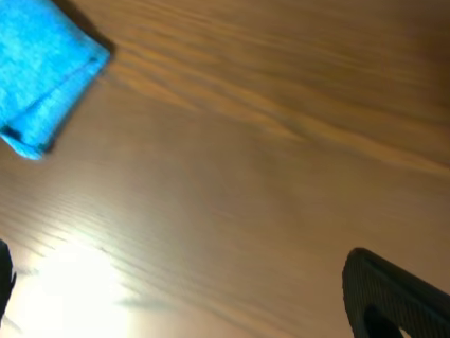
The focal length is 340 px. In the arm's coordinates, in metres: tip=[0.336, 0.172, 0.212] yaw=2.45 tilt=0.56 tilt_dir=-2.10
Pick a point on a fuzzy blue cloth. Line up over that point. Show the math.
Fuzzy blue cloth: pixel (16, 63)
Where the gripper would land: (200, 214)
Gap right in the image ~ -0.162 m
Gap up in the image ~ 0.133 m
Image right, in the arm's axes = (cos(yaw), sin(yaw)) = (cos(2.45), sin(2.45)) = (-0.770, 0.638)
Image up, in the arm's axes = (-sin(yaw), cos(yaw)) = (-0.638, -0.770)
Move = gap right * image right + gap up * image up = -0.162 * (-0.770, 0.638) + 0.133 * (-0.638, -0.770) = (0.040, -0.206) m
New position = tip + move = (0.336, 0.172) + (0.040, -0.206) = (0.376, -0.034) m
Distance to move = sqrt(0.040**2 + (-0.206)**2) = 0.210 m
Already lined up (within 0.02 m)? 0.210 >= 0.02, so no
